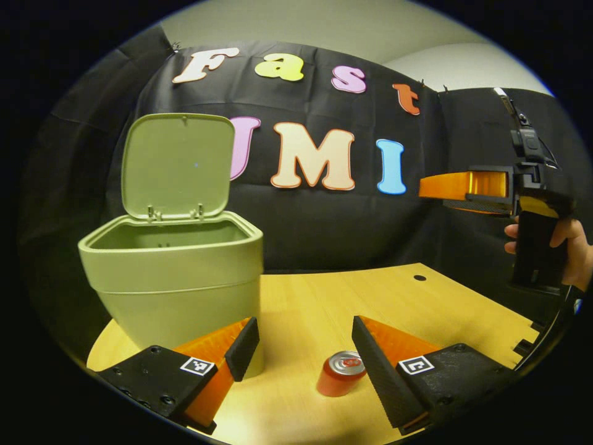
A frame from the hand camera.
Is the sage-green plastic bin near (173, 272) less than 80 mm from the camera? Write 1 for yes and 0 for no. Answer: 0
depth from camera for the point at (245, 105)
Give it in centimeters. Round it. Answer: 62 cm
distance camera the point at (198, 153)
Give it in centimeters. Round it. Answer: 28 cm
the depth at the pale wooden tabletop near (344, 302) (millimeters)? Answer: 472 mm
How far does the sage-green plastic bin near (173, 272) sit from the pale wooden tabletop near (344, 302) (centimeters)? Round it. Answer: 45 cm
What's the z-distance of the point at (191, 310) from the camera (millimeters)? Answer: 163 mm
